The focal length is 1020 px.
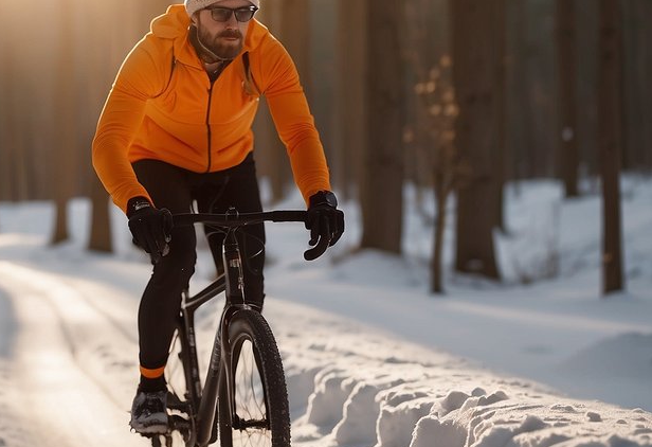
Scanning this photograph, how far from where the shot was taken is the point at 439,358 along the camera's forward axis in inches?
338

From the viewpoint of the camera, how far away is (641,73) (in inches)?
2053

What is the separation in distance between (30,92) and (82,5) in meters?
12.1

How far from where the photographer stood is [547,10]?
172 feet

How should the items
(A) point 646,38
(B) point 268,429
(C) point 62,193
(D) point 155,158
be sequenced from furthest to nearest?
(A) point 646,38 → (C) point 62,193 → (D) point 155,158 → (B) point 268,429

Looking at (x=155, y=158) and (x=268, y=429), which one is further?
(x=155, y=158)

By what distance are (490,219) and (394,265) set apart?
1.83 meters

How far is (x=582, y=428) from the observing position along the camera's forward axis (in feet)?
14.6

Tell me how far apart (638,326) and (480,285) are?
13.8 ft

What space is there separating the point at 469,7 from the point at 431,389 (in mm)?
11457

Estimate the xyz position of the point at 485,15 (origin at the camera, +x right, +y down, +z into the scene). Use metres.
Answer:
(2.59, -3.40, 16.60)

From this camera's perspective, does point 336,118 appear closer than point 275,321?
No

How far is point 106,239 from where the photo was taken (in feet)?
84.5

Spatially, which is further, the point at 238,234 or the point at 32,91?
the point at 32,91

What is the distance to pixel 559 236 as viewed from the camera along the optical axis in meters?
24.0

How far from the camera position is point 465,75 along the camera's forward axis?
54.5 ft

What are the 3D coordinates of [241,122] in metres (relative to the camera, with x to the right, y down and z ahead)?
(-0.42, -0.50, 4.99)

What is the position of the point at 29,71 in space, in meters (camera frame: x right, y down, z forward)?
(-21.94, -11.21, 73.89)

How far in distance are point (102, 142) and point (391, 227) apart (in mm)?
13534

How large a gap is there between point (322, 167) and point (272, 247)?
2031 cm

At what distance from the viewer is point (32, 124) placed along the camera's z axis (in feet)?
223

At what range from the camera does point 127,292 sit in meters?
16.9

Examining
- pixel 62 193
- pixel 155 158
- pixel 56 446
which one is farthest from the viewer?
pixel 62 193
